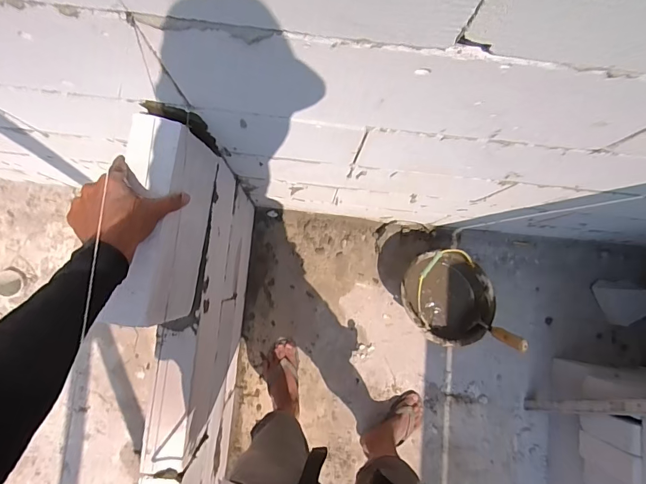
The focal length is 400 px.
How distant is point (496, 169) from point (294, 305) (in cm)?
83.5

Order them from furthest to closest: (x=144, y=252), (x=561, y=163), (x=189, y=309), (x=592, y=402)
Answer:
(x=592, y=402) > (x=189, y=309) > (x=561, y=163) > (x=144, y=252)

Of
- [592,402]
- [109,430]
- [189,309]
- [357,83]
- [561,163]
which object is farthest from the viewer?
[109,430]

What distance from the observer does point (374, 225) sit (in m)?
1.36

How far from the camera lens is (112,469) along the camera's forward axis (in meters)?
1.27

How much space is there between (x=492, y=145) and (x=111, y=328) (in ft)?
4.04

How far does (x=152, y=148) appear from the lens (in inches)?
22.33

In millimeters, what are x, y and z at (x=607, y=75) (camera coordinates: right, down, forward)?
(279, -164, 396)

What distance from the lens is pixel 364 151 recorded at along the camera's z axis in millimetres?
688

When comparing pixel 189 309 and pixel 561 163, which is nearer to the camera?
pixel 561 163

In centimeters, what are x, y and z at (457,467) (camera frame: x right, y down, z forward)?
(44.6, 74.8, 133.6)

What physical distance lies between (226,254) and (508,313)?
1.00 metres

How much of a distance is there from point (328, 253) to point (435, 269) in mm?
356

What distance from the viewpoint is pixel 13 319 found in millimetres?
371

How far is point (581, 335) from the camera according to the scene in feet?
4.58

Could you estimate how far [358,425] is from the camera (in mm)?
1334

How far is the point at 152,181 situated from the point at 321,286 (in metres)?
0.87

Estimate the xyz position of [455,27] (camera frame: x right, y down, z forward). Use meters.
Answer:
(0.116, -0.188, 0.353)

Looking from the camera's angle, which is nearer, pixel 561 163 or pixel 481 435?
pixel 561 163

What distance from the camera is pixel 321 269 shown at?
54.12 inches

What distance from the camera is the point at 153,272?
0.55 metres

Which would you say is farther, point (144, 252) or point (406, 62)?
point (144, 252)

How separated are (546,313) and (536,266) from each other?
6.53 inches
